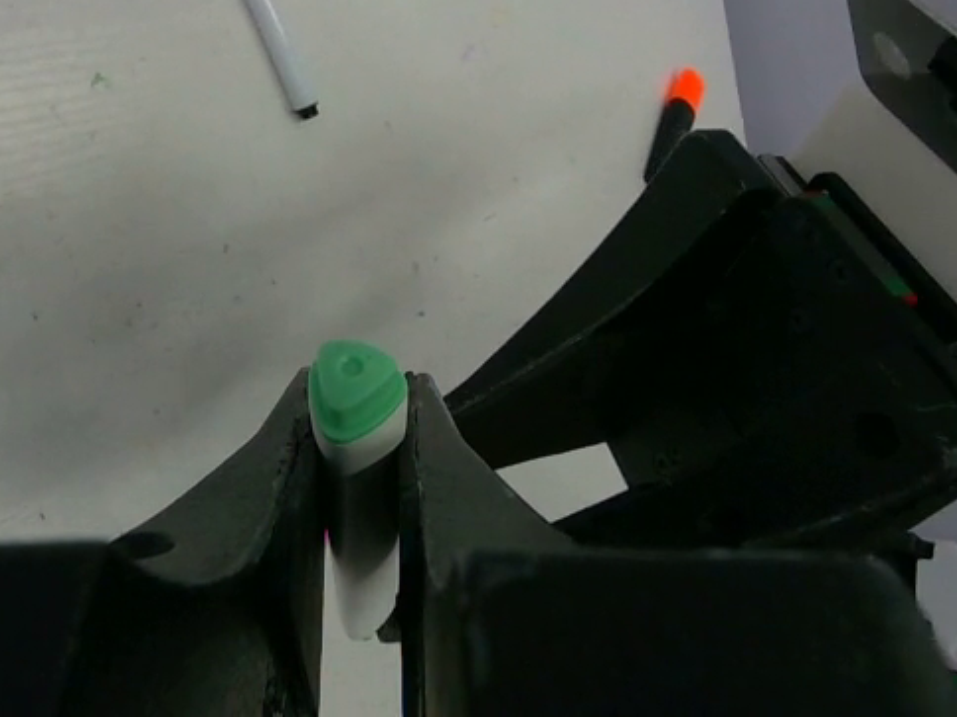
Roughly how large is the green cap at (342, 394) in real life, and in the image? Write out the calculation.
True size ~ 1.2 cm
Endpoints: (316, 421), (385, 352)
Apparent size = sqrt((385 - 316)**2 + (421 - 352)**2) = 98 px
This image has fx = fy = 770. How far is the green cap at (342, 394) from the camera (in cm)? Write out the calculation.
Distance = focal length * true size / apparent size = 770 * 1.2 / 98 = 9.4 cm
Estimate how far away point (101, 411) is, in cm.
23.8
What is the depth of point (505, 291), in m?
0.401
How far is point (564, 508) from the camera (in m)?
0.437
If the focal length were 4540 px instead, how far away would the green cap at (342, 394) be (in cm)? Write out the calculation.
Distance = focal length * true size / apparent size = 4540 * 1.2 / 98 = 55.6 cm
